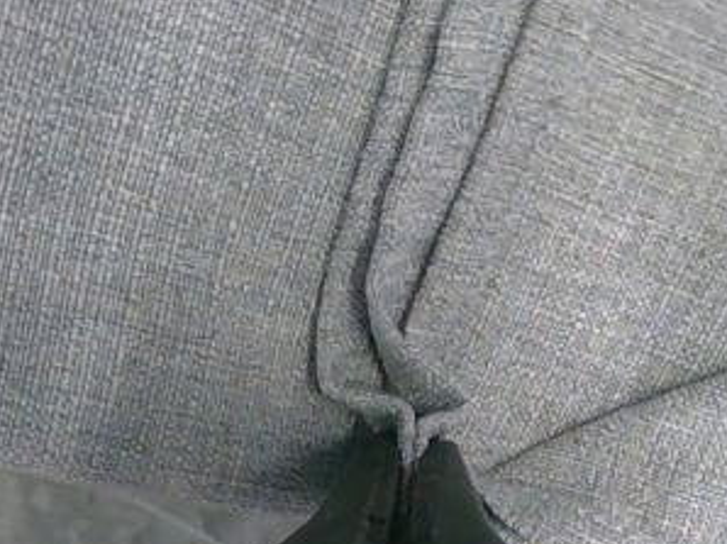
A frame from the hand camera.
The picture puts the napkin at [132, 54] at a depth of 12.2 cm.
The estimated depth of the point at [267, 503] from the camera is 15.0 cm.
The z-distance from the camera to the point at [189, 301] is 13.5 cm.
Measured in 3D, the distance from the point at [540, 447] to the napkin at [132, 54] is 8.4 cm.
